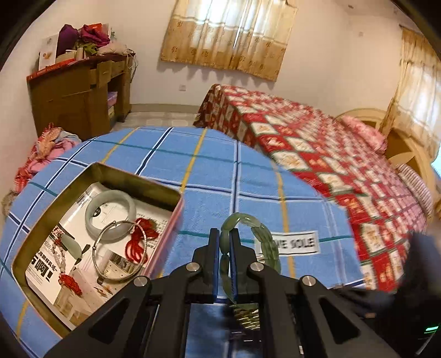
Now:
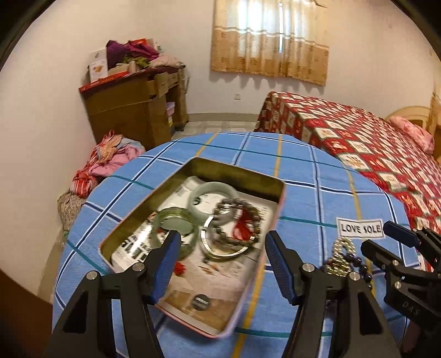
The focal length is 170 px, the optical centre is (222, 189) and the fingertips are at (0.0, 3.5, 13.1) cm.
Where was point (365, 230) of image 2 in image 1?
[293, 245]
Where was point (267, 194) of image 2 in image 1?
[168, 204]
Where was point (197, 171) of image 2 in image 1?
[99, 177]
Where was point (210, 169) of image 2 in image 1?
[111, 174]
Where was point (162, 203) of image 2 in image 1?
[64, 216]
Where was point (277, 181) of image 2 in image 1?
[174, 190]
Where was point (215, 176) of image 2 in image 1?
[119, 181]
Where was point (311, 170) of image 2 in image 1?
[231, 172]
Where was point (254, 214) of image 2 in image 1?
[148, 230]
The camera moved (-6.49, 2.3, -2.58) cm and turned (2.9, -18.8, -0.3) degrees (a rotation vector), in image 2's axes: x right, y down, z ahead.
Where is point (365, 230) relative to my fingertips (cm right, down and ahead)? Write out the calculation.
Match in image 1: (293, 245)
Lens distortion: too large to triangulate
Estimated depth: about 19.3 cm
Right of the camera: about 22.8 cm
Down from the camera: about 6.5 cm
Offset = (right, down, depth) - fingertips = (22.8, 6.5, 19.3) - (0.0, 3.5, 13.1) = (22.8, 3.0, 6.2) cm
Between the fingers? no
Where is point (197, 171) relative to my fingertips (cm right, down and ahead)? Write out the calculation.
Match in image 1: (99, 177)
Lens distortion: too large to triangulate
Estimated depth: about 27.7 cm
Right of the camera = (x - centre x) * depth / focal length = (197 - 222) * 27.7 / 170 = -4.1 cm
Down from the camera = (y - centre y) * depth / focal length = (171 - 189) * 27.7 / 170 = -2.9 cm
Offset = (right, down, depth) - fingertips = (-4.1, -2.9, 27.7) - (0.0, 3.5, 13.1) = (-4.1, -6.4, 14.6) cm
Between the fingers? no
